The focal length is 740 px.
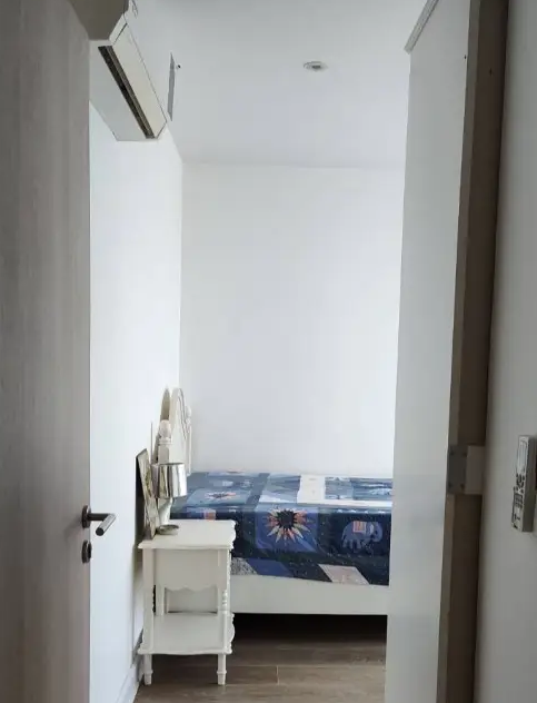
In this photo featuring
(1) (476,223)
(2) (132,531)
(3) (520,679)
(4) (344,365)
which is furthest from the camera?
(4) (344,365)

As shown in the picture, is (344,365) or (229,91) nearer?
(229,91)

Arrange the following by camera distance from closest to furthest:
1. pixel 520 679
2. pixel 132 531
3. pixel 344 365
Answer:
pixel 520 679, pixel 132 531, pixel 344 365

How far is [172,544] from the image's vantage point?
117 inches

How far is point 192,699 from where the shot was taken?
2760mm

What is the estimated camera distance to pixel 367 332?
4774 mm

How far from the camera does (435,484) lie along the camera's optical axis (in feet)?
4.99

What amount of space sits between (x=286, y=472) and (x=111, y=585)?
223 centimetres

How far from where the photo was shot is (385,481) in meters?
4.37

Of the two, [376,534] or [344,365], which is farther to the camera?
[344,365]

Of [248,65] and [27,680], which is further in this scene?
[248,65]

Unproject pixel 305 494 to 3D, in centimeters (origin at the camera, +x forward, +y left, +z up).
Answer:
(384, -19, -75)

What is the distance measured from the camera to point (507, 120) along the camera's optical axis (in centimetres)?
135

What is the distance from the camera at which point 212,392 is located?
4732mm

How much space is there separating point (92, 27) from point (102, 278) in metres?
0.76

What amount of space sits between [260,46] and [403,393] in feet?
5.24

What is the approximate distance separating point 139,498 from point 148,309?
865mm

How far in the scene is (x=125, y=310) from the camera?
9.16ft

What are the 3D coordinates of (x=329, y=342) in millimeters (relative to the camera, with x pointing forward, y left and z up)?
(4761, -392, 54)

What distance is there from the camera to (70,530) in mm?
1488

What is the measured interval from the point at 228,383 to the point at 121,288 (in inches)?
81.7

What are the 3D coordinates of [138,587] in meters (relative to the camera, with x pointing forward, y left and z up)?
(3.05, 0.55, -1.00)

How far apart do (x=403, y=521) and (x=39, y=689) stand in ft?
3.21
